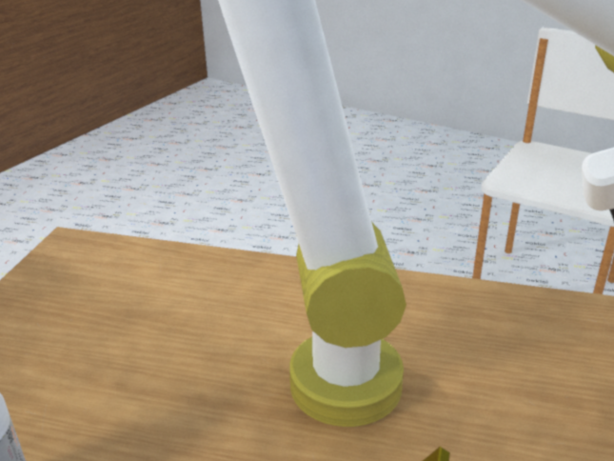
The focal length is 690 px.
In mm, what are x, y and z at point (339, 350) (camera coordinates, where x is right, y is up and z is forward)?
(31, -116, 665)

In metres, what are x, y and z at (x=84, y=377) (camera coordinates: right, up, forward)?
(-0.245, -0.162, 0.753)

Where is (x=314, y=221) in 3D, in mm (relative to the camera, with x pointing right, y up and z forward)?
(6, 8, 586)

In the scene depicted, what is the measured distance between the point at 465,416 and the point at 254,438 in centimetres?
21.4

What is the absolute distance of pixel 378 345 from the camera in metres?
0.684

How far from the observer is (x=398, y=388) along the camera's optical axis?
69.5 cm

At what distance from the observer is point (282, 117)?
0.535m

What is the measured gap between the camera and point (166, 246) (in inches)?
38.64

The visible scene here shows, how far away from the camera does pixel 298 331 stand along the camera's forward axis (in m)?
0.814

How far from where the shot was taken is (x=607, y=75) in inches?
86.34

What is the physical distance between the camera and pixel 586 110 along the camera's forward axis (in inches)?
89.60

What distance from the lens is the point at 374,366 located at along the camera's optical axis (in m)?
0.691

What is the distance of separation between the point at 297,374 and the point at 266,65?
0.330 meters

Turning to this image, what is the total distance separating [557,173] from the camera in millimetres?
2219
